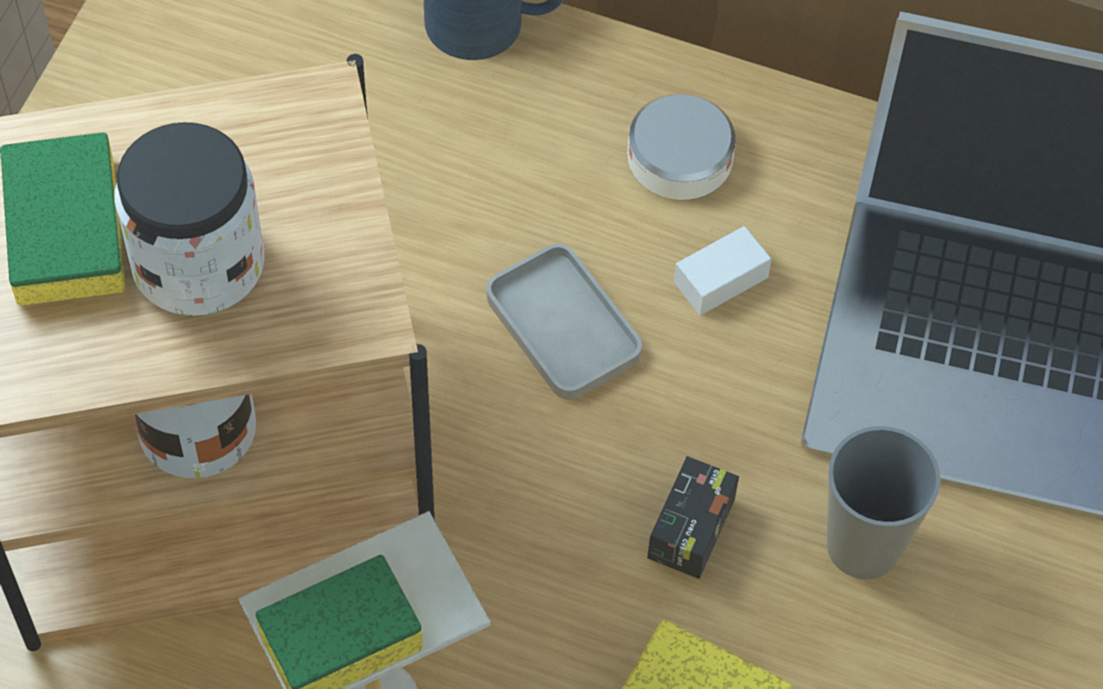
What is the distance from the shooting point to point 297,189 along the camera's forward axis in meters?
1.603

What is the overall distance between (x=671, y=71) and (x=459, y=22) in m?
0.181

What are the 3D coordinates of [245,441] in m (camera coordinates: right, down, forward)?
(-0.204, 0.065, 1.661)

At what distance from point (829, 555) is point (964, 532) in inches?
4.08

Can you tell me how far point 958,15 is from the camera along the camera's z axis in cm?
201.4

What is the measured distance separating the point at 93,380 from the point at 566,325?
1.621 feet

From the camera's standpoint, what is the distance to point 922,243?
6.431ft

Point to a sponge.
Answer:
(340, 628)

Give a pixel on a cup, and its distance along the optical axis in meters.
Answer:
(877, 491), 1.823 meters

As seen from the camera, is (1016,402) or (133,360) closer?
(133,360)

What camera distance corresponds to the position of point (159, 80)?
6.690 feet

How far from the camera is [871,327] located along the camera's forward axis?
6.301 ft

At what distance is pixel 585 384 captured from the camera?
1.888 m

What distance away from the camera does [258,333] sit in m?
1.549

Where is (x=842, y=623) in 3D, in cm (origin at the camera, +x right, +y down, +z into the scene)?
(21.1, 20.3, 180.9)

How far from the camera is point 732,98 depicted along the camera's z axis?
2.041 meters

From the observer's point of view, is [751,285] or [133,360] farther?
[751,285]

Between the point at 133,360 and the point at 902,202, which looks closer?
the point at 133,360

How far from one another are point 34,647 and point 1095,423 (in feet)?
2.634
